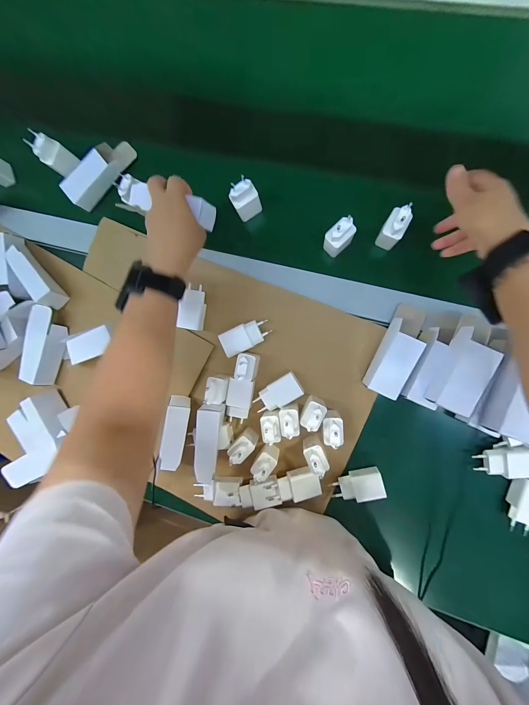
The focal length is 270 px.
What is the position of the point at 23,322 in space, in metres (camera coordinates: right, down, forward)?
(-0.409, -0.051, 0.451)

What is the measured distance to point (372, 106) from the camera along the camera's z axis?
657 mm

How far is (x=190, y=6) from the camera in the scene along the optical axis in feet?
1.645

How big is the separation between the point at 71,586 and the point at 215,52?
85.9 centimetres

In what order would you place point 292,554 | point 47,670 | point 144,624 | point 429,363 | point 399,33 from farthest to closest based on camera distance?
point 399,33, point 429,363, point 292,554, point 144,624, point 47,670

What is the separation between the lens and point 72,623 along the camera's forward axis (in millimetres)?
137

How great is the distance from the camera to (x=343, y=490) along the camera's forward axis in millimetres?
403

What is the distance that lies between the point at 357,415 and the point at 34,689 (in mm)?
384

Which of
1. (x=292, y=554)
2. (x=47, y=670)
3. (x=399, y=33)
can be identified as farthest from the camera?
(x=399, y=33)

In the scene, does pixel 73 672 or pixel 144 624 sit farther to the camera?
pixel 144 624

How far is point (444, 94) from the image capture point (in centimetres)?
58.8

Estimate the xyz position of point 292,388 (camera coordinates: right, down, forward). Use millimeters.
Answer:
(42, 53, 395)

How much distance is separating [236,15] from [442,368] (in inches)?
30.94

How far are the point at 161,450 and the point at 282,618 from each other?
294 millimetres

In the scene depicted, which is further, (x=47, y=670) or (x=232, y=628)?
(x=232, y=628)

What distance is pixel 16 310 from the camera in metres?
0.442

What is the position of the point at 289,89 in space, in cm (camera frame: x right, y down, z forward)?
(6.0, -62.9, 63.6)

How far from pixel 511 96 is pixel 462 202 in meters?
0.463

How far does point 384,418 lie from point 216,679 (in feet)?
1.604

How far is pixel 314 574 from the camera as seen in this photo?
21.5 cm

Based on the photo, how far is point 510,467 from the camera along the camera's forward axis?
1.181 ft

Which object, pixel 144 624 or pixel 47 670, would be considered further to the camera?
pixel 144 624

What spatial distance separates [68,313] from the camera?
1.546ft
